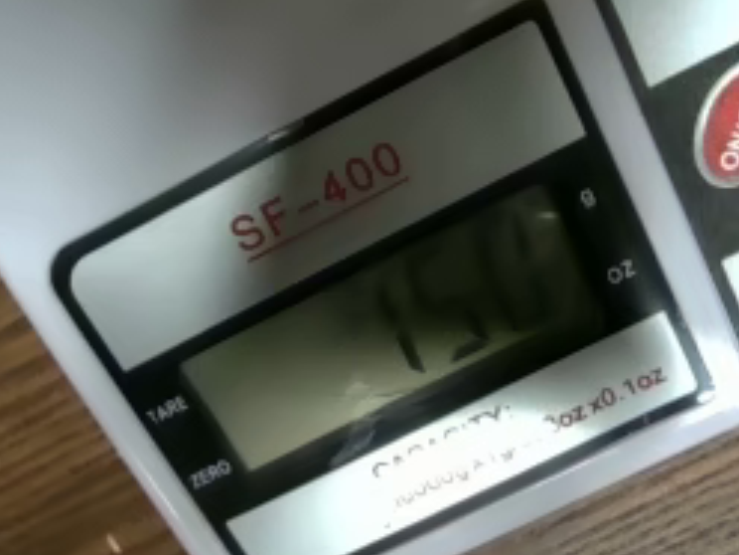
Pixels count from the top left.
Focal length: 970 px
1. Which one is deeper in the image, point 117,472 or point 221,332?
point 117,472
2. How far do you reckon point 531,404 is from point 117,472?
roughly 2.6in
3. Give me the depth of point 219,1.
roughly 4.5in
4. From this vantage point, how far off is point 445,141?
roughly 4.6in
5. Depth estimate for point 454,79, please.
roughly 4.5in
